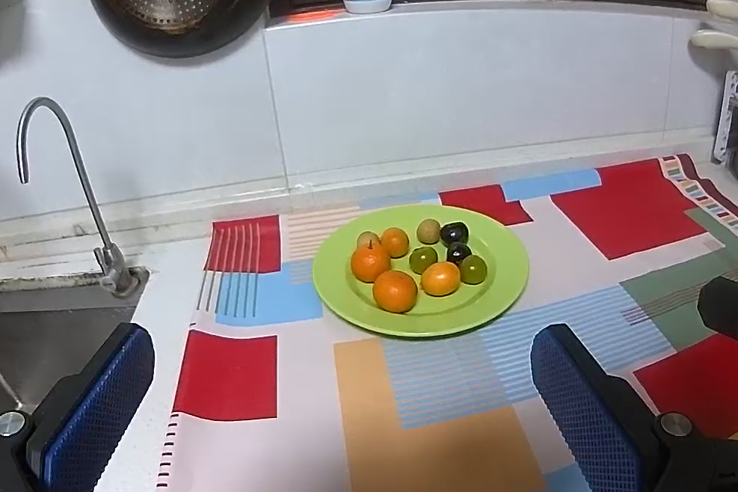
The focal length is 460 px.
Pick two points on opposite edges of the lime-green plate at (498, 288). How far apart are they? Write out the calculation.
Actual size ≈ 21.7 cm
Edge pixels: (311, 271), (529, 271)
Apparent size = 529 - 311 = 218 px
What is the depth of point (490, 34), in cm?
51.3
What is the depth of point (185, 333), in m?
0.416
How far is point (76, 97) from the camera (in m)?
0.498
